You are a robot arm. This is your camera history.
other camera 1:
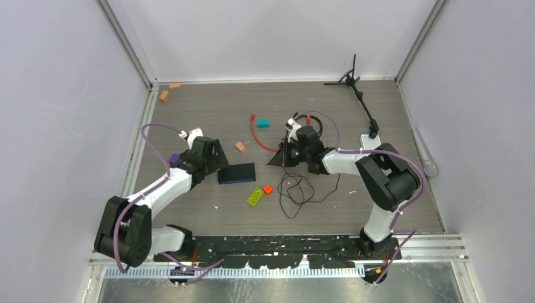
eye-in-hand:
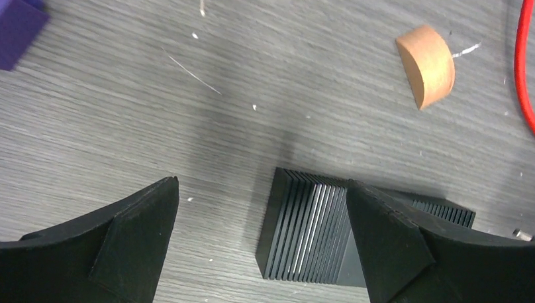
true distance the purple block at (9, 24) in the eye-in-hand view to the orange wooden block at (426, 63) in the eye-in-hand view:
23.2 centimetres
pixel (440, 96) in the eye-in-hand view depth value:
20.0 centimetres
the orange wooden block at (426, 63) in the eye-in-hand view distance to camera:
18.6 centimetres
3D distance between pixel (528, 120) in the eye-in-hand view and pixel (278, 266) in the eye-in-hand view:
22.0 centimetres
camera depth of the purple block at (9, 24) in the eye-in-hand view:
13.4 centimetres
